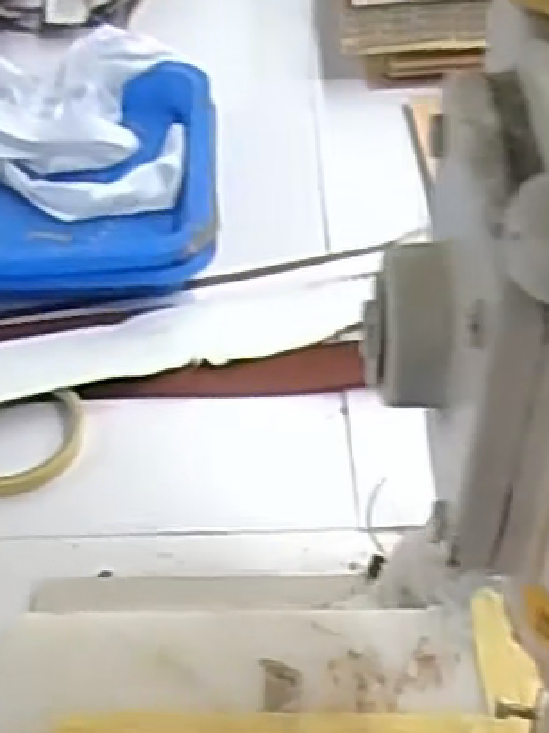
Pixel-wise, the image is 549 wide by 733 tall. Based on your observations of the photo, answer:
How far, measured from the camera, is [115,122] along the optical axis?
77.0cm

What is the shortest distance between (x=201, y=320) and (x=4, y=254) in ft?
0.454

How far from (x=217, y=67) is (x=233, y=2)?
0.339ft

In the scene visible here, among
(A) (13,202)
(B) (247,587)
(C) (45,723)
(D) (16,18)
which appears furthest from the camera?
(D) (16,18)

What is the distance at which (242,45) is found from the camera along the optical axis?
907mm

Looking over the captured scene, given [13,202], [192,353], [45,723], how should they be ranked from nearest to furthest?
[45,723], [192,353], [13,202]

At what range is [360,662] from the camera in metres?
0.443

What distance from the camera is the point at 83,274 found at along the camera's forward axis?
2.224ft

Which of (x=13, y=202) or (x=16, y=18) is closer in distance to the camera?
(x=13, y=202)

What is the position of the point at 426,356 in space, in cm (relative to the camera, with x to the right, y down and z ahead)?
(3.7, -0.2, 26.7)

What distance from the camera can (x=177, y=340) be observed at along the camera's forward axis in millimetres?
652

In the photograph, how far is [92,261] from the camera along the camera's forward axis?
2.226ft

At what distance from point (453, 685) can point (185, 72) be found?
50.4 centimetres

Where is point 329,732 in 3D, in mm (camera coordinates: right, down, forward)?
(22, 144, 418)

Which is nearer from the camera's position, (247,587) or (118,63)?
(247,587)

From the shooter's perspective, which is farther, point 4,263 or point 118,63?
point 118,63

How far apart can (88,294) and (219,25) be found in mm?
345

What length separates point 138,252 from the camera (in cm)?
67.9

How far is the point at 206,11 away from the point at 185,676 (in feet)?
2.157

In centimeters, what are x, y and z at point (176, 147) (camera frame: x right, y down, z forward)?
(-6.7, -14.6, 74.9)

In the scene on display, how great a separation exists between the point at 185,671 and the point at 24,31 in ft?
2.103

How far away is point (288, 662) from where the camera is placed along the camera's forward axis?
443 millimetres

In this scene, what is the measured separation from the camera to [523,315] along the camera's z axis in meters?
0.226
